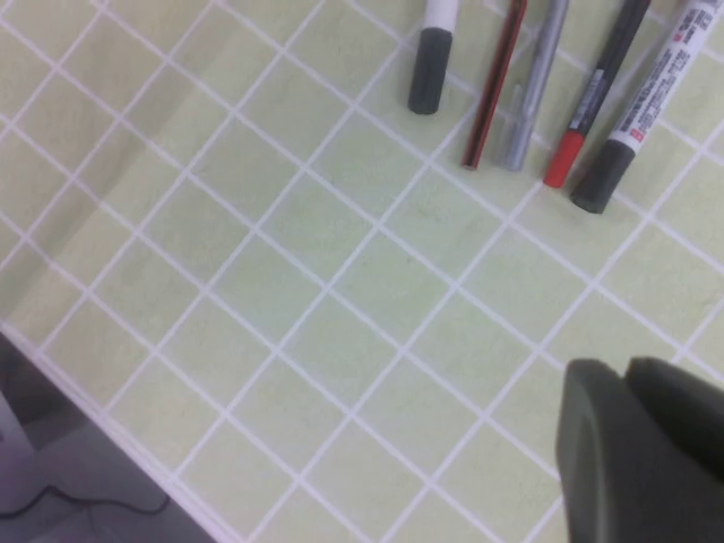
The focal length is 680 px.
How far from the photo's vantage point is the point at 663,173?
31.4cm

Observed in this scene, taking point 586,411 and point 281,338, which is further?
point 281,338

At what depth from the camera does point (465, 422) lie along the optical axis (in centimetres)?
31.4

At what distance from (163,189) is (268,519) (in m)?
0.171

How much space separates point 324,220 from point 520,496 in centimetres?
15.7

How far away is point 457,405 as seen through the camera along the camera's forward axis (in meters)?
0.315

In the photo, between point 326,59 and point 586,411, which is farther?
point 326,59

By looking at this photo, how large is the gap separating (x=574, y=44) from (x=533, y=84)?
0.031 meters

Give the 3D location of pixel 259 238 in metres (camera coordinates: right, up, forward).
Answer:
(-0.046, 0.021, 0.339)

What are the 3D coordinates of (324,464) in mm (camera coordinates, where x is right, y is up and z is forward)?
(-14, -87, 321)

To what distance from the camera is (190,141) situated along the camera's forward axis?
1.151ft

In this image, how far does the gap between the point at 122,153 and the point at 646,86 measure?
25.6 centimetres

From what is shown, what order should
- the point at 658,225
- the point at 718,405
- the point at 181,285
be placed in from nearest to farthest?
the point at 718,405 → the point at 658,225 → the point at 181,285

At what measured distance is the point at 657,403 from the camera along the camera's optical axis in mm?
97

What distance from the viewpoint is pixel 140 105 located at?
0.358m

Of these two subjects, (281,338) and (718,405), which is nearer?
(718,405)

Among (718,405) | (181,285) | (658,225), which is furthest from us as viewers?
(181,285)

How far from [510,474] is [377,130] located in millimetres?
174

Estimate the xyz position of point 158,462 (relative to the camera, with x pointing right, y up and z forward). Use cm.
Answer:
(-9.4, -8.9, 33.3)

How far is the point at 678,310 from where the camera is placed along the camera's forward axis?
30.6 cm

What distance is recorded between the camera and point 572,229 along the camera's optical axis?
317 mm

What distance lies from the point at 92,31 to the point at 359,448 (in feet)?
0.851

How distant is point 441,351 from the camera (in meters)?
0.319
